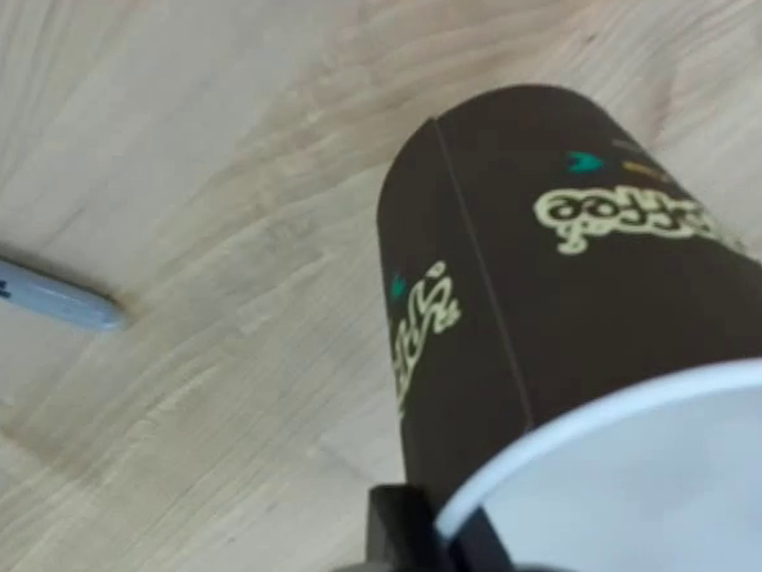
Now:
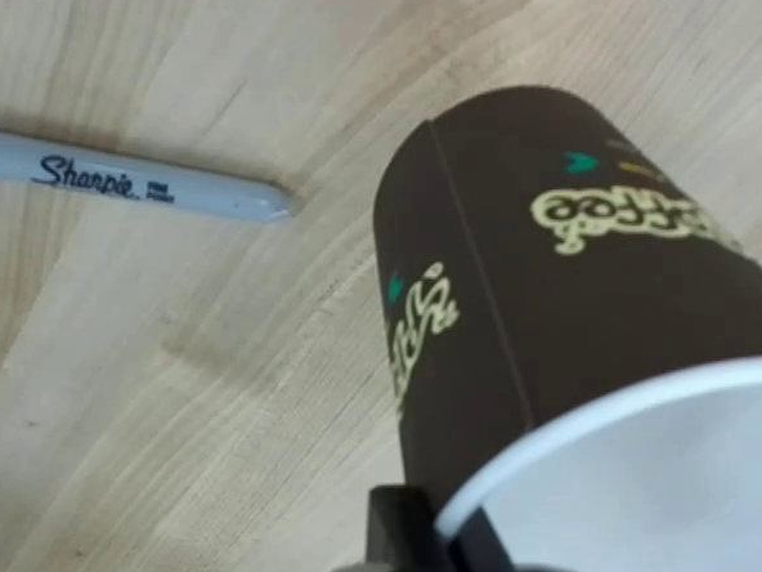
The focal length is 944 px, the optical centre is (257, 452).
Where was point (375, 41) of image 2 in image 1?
[205, 191]
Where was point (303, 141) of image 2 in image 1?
[137, 264]
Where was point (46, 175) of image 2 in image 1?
out of view
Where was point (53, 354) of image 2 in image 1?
out of view
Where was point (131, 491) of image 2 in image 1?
out of view
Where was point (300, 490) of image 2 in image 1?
out of view
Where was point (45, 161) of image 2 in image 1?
out of view
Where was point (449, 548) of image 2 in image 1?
on the gripper
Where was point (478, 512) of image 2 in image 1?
on the gripper
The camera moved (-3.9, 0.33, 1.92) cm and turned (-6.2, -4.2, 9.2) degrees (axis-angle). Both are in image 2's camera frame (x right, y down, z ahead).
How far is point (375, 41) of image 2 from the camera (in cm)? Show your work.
Match in image 1: (205, 191)
Lens distortion: small
Corrected for the turn = (205, 191) rotated by (6.2, 4.2, -9.2) degrees = (223, 85)
Parallax in x = 223 - 375 = -152 px
Pixels from centre = 223 - 257 = -34 px
Depth = (focal length * move right - pixels from centre * move ahead) / parallax = (944 * (-3.9) - (-34) * 1.92) / (-152) = (-3681.6 - (-65.28)) / (-152) = -3616.32 / (-152) = 23.8 cm
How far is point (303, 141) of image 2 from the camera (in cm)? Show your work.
Match in image 1: (137, 264)
Lens distortion: small
Corrected for the turn = (137, 264) rotated by (6.2, 4.2, -9.2) degrees = (167, 174)
Parallax in x = 167 - 303 = -136 px
Pixels from centre = 167 - 257 = -90 px
Depth = (focal length * move right - pixels from centre * move ahead) / parallax = (944 * (-3.9) - (-90) * 1.92) / (-136) = (-3681.6 - (-172.8)) / (-136) = -3508.8 / (-136) = 25.8 cm
